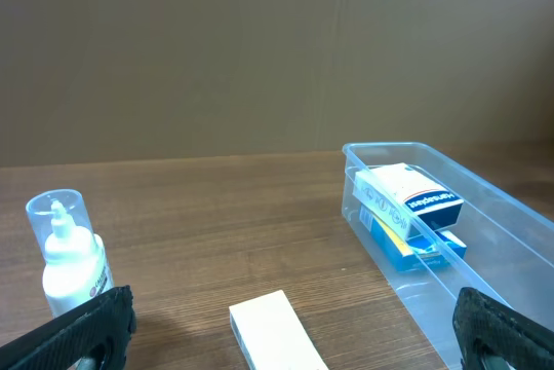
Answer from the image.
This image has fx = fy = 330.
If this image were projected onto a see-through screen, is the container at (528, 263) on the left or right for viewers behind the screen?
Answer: left
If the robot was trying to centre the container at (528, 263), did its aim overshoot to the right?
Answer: no
